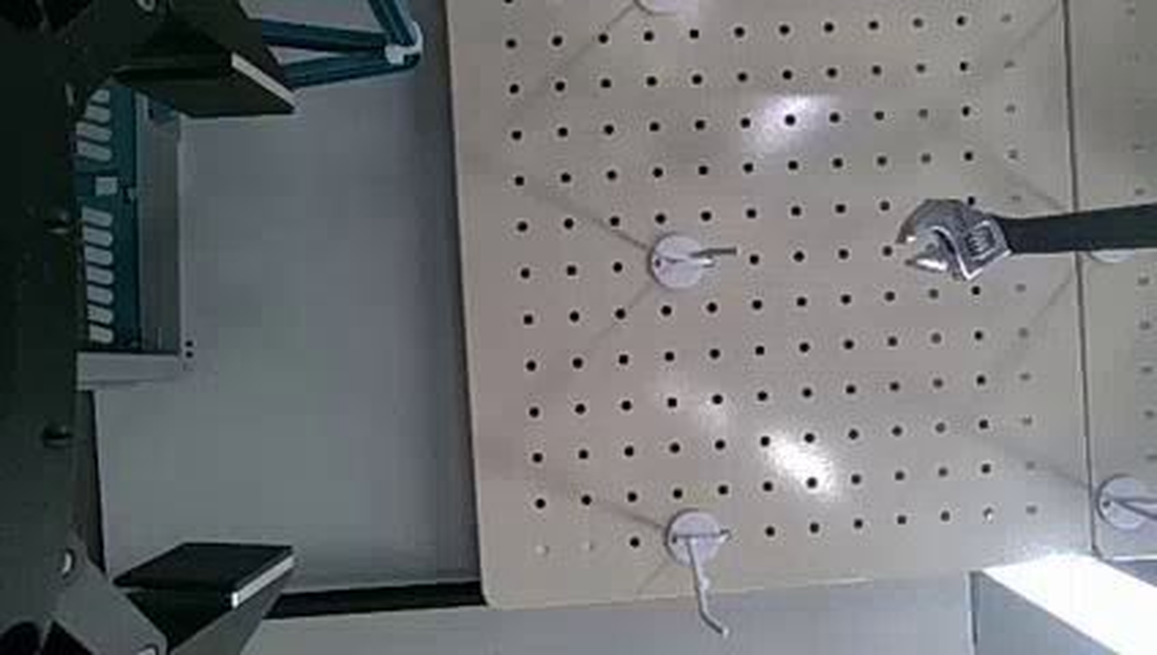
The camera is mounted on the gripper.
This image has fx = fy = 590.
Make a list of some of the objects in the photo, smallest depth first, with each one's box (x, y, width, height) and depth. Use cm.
- white pegboard hook: [649, 235, 90, 54], 36.8 cm
- beige pegboard: [448, 0, 641, 609], 36.9 cm
- white pegboard hook: [666, 510, 65, 129], 37.1 cm
- beige pegboard: [1072, 0, 85, 557], 37.6 cm

